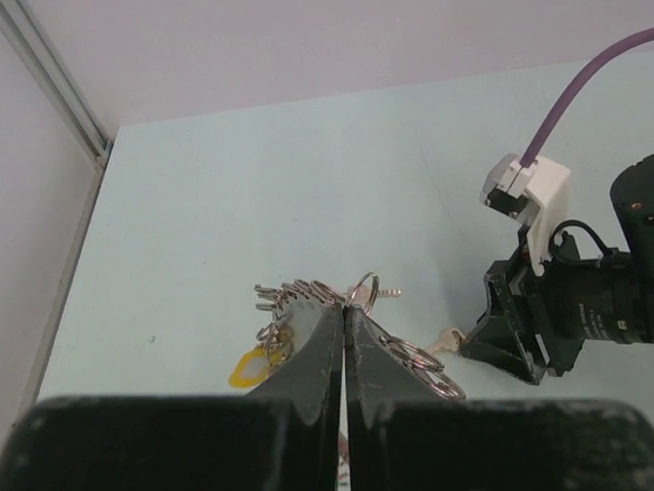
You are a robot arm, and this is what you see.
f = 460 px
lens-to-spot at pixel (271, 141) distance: 641 millimeters.
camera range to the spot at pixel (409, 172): 571 millimeters.
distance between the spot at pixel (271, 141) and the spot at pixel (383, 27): 213 millimeters.
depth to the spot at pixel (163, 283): 508 millimeters.
